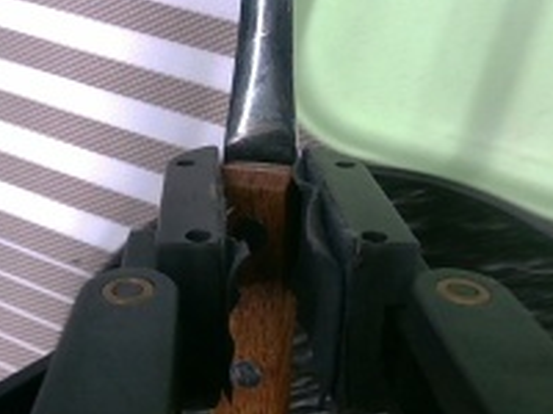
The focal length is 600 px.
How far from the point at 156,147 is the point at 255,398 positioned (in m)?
0.130

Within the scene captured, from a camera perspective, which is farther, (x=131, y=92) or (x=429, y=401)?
(x=131, y=92)

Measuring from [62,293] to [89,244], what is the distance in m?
0.024

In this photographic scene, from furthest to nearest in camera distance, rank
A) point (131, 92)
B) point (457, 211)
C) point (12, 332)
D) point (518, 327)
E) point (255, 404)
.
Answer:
point (12, 332)
point (131, 92)
point (457, 211)
point (255, 404)
point (518, 327)

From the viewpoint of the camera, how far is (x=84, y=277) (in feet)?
0.738

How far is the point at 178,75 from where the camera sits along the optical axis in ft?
0.683

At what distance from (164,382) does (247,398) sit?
0.045 m

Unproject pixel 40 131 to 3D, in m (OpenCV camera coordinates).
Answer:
(-0.090, -0.029, 0.221)

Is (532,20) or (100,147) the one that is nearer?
(532,20)

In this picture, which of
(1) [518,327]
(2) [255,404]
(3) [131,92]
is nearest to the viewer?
(1) [518,327]

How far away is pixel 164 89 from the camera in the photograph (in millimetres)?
210

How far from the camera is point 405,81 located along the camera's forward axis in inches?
7.50

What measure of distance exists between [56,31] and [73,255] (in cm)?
8.4

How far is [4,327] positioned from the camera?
0.769 feet

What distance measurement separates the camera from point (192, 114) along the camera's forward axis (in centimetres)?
20.9

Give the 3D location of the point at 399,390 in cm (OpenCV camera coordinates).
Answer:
(1.6, 2.5, 8.2)

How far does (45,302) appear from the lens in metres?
0.229

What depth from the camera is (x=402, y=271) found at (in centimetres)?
8.3

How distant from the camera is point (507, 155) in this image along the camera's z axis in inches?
7.39

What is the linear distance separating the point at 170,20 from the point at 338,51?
6.0 centimetres

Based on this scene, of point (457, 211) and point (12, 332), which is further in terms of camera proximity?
point (12, 332)

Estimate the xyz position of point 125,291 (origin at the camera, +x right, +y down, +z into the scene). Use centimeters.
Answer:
(-2.0, 1.1, 7.6)
